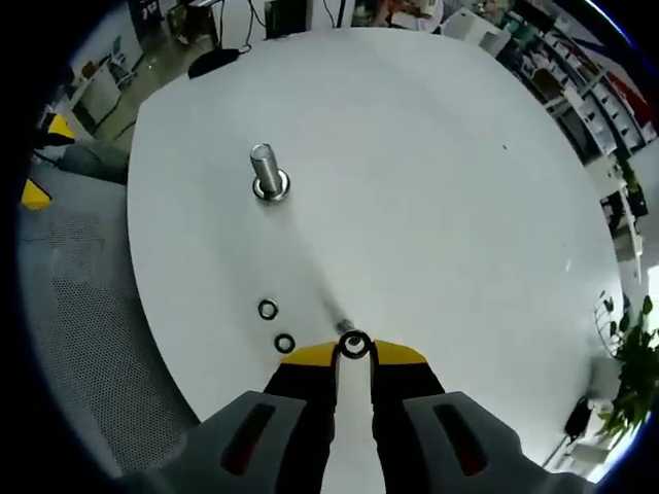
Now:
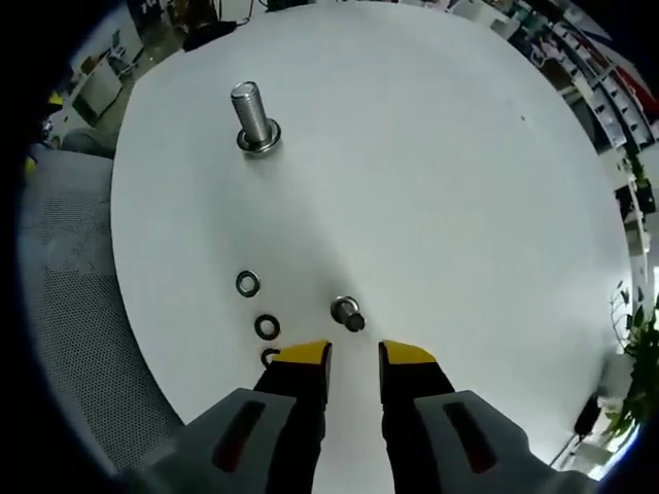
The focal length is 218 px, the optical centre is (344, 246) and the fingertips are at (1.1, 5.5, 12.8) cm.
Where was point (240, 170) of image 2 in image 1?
[255, 214]
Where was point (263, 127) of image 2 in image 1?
[276, 180]
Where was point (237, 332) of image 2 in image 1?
[259, 349]
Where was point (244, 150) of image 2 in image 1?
[259, 198]
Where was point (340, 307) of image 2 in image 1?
[344, 325]
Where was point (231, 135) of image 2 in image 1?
[244, 181]
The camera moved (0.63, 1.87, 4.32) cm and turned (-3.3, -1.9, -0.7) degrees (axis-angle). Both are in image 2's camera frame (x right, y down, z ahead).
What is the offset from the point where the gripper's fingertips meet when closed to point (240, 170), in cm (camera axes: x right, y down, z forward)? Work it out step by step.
In image 1: (255, 214)
Lens distortion: too large to triangulate
Depth by eye ≈ 16.1 cm
Right of the camera ≈ -8.8 cm
Down from the camera ≈ -6.5 cm
Offset = (right, down, depth) − fingertips = (-8.8, -6.5, 16.1) − (1.1, 5.5, 12.8) = (-9.9, -12.0, 3.3) cm
Between the fingers? no
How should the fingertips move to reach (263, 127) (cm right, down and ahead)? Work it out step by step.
In image 1: (276, 180)
Lens distortion: too large to triangulate
Depth by eye ≈ 13.9 cm
Right of the camera ≈ -6.2 cm
Down from the camera ≈ -9.1 cm
Offset = (right, down, depth) − fingertips = (-6.2, -9.1, 13.9) − (1.1, 5.5, 12.8) = (-7.3, -14.6, 1.1) cm
Between the fingers? no
